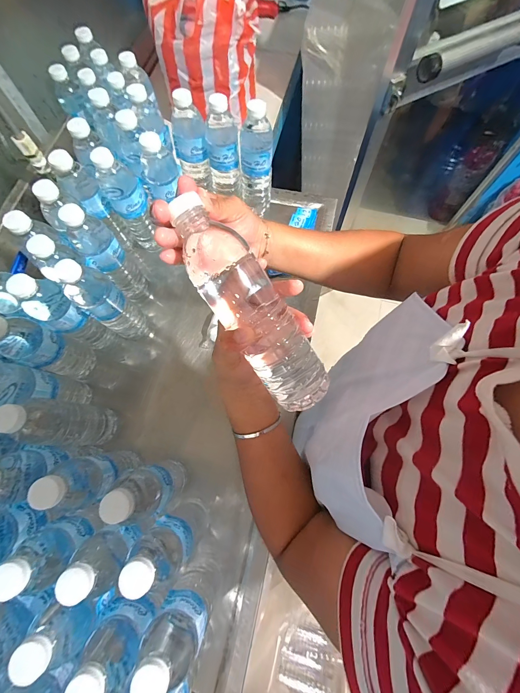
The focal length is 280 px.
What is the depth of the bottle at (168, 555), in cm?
37.5
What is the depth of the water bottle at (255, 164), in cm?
55.5
